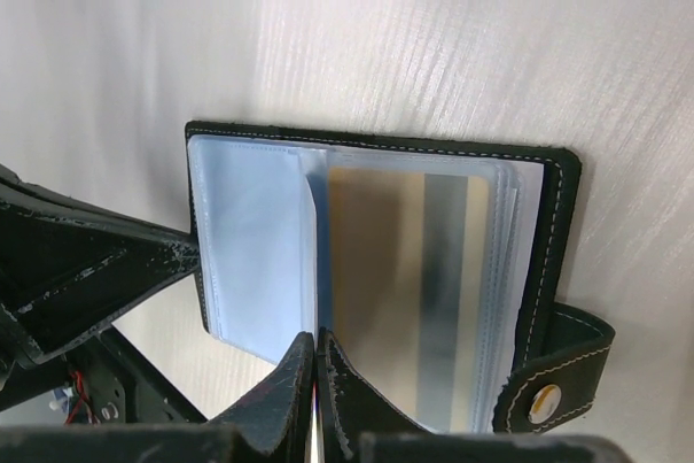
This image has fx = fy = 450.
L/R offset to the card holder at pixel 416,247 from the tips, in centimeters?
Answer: right 3.0
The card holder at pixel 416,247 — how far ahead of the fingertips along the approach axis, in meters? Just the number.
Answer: 0.015
